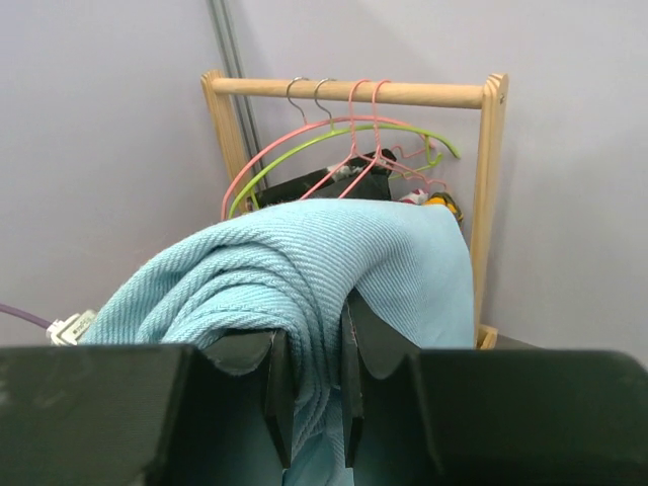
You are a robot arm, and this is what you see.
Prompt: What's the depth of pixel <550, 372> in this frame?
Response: Roughly 3.3 cm.

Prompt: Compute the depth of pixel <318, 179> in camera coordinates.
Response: Roughly 71.9 cm.

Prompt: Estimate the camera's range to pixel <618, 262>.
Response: Roughly 65.5 cm.

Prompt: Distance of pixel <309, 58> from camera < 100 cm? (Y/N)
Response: Y.

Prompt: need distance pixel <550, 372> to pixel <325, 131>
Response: Roughly 82.8 cm.

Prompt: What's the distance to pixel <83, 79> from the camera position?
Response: Roughly 63.4 cm.

